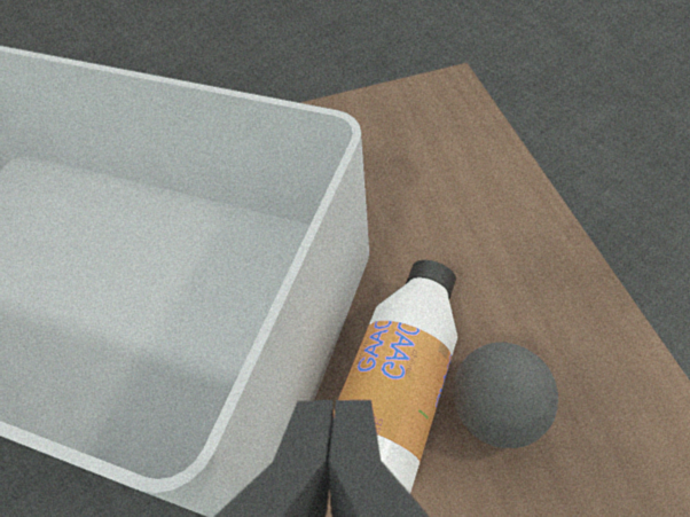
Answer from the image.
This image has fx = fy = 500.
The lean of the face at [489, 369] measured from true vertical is 64 deg.
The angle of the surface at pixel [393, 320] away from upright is 67 deg.
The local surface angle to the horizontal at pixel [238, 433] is 90 deg.
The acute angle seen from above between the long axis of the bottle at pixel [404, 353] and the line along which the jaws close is 68 deg.
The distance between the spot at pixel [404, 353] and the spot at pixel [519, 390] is 6.2 cm.
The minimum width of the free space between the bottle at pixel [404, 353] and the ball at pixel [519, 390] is 0.5 cm.
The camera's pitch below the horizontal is 57 deg.
